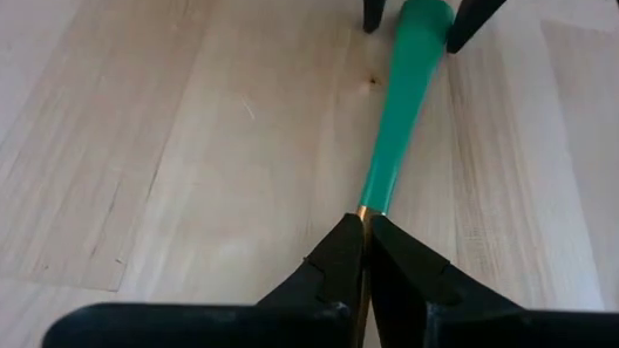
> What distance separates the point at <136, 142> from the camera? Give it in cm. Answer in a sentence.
Along the camera's viewing axis, the point at <136, 142> is 11.1 centimetres out.
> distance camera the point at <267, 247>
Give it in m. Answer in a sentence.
From the viewpoint of this photo, the point at <267, 247> is 0.103 metres away.
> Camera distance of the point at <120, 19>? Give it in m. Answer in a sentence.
Relative to the camera, the point at <120, 19> sits at a depth of 0.128 metres.
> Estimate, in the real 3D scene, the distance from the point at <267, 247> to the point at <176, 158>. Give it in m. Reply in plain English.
Straight-line distance, the point at <267, 247> to the point at <176, 158>: 0.037 metres.
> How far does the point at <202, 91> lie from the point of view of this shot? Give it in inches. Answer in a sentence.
The distance between the lens and the point at <202, 91> is 4.7 inches.
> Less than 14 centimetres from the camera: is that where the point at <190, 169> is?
yes
